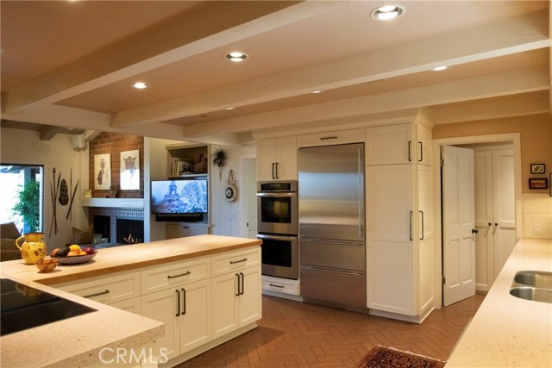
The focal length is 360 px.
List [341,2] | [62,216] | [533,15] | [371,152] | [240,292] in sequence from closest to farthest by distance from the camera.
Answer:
[341,2] < [533,15] < [240,292] < [371,152] < [62,216]

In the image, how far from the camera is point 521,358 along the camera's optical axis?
45.4 inches

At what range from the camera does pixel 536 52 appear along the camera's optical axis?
2.45 metres

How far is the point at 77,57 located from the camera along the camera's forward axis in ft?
8.07

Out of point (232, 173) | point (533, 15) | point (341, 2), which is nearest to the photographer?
point (341, 2)

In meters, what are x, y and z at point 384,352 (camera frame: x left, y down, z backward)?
(-0.94, 1.47, -3.15)

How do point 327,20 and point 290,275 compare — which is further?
point 290,275

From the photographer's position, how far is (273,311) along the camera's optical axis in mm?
4305

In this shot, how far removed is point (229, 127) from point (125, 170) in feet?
13.8

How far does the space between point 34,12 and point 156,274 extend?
1803 millimetres

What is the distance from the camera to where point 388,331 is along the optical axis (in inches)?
143

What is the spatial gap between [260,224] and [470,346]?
12.5 feet

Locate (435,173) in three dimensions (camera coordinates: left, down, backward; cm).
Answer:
(-191, -12, -430)

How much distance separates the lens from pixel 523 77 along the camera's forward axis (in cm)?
279

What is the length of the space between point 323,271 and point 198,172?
11.0 ft

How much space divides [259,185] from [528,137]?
3143mm

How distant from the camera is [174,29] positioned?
1.95 m

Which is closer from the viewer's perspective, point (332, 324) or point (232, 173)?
point (332, 324)

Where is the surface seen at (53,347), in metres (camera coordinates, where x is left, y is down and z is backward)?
(0.71, 0.52, -1.15)

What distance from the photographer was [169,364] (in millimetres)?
2836

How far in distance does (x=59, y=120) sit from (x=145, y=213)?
12.0 ft

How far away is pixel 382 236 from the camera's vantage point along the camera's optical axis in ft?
13.1

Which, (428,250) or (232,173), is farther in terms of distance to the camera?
(232,173)
